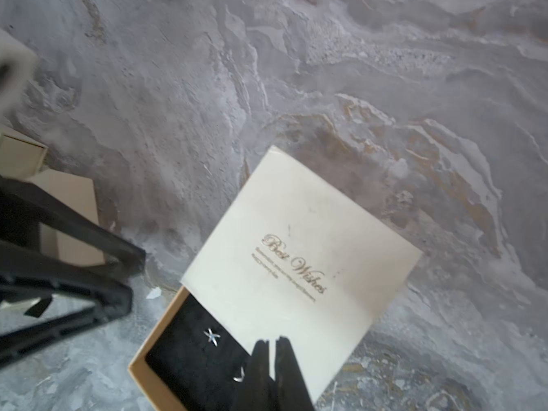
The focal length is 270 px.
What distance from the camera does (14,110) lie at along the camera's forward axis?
26.1cm

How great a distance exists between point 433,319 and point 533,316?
0.05m

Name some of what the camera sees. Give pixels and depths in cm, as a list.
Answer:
- cream sleeve (302, 254): 14.3 cm

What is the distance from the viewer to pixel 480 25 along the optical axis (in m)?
0.17

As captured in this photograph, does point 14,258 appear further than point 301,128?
No

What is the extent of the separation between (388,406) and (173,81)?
254 mm

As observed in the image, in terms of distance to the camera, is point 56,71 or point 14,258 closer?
point 14,258

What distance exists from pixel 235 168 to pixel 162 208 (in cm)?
6.3

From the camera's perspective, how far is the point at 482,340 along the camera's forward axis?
149 millimetres

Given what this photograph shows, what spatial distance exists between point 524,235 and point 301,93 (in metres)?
0.15

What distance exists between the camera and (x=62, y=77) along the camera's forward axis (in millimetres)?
250

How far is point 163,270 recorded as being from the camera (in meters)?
0.20

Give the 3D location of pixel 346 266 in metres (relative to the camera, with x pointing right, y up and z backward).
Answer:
(0.036, -0.028, -0.137)

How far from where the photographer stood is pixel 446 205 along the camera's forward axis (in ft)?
0.52

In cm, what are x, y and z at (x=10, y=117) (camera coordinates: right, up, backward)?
(-25.2, 7.9, -26.1)

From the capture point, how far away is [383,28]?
180mm

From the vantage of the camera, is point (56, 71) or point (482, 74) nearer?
point (482, 74)

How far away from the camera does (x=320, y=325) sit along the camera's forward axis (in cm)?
13.7
